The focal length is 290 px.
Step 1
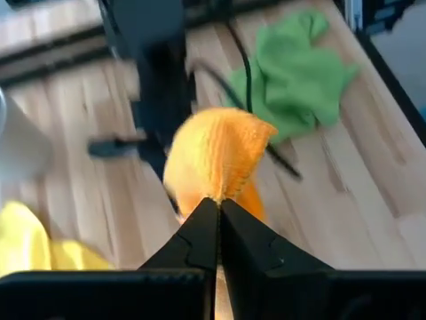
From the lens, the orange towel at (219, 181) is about 0.11 m away.
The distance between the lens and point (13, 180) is 0.43 m.
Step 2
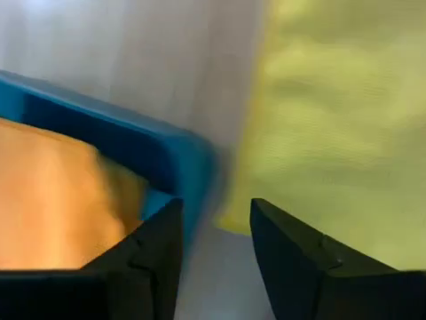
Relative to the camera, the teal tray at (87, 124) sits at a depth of 0.18 m.
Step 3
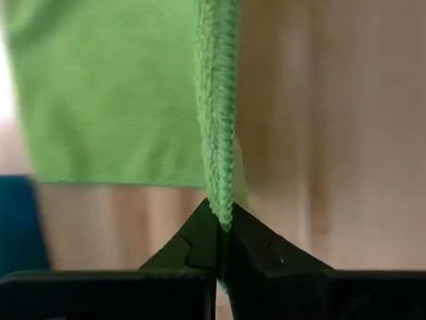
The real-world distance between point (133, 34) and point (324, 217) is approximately 0.22 m.
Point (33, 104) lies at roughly 0.28 m from the camera.
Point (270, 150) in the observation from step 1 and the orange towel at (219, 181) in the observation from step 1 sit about 0.35 m from each other.
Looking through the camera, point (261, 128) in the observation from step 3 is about 0.23 m away.
